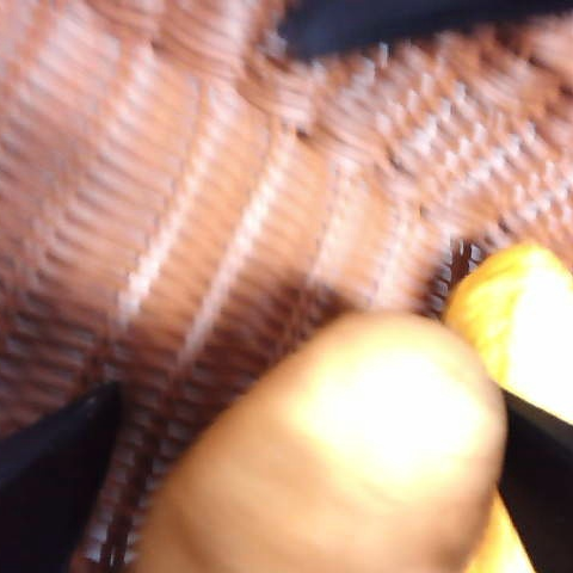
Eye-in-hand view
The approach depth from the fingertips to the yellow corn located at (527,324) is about 1.1cm.
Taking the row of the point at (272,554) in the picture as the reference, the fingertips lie above it.
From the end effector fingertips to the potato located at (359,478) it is 4.8cm.
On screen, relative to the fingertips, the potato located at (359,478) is lower.
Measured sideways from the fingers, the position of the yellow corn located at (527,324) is 5.8cm right.
